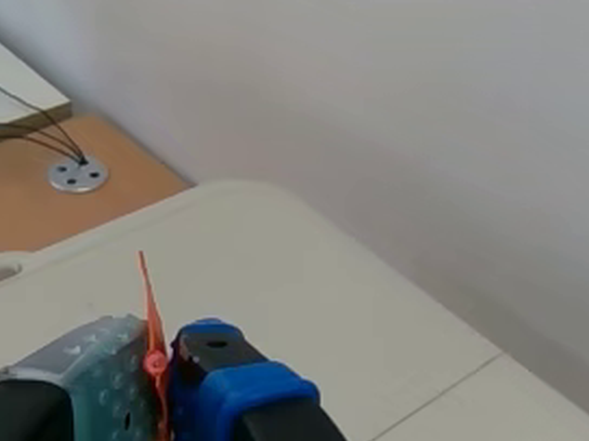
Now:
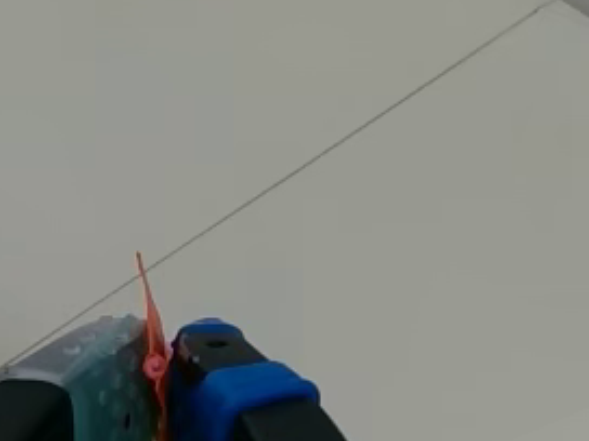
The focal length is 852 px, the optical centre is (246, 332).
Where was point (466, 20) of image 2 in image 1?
[433, 369]
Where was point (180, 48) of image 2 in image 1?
hidden
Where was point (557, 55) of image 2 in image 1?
[502, 400]
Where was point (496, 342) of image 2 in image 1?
out of view
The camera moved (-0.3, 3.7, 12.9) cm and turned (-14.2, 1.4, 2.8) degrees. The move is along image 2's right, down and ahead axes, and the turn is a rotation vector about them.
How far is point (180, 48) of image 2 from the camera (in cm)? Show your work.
In image 1: hidden, so can't triangulate
Estimated depth: about 40.6 cm
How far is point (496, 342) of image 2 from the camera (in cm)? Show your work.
In image 1: out of view, so can't triangulate
Estimated depth: about 32.9 cm
